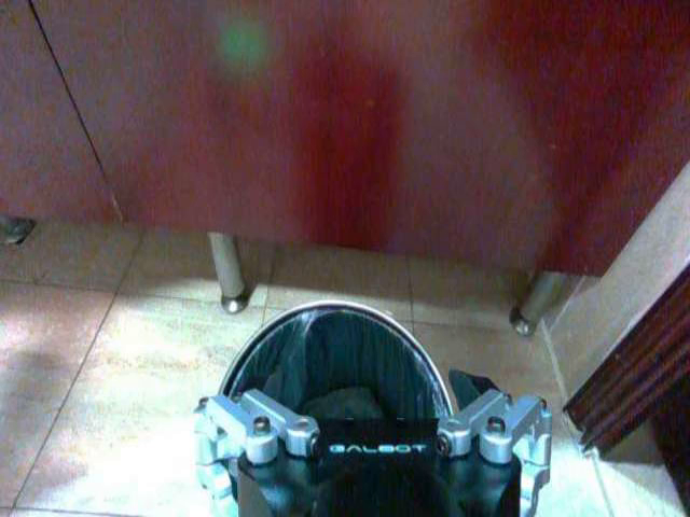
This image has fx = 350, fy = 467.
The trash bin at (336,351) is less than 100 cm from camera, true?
yes

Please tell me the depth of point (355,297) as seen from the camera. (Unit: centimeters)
76.3 cm

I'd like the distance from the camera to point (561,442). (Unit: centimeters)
64.0 cm

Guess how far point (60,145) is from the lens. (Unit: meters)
0.460 m

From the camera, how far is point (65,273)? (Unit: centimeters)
73.0 cm

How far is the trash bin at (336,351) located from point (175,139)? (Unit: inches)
11.5 in

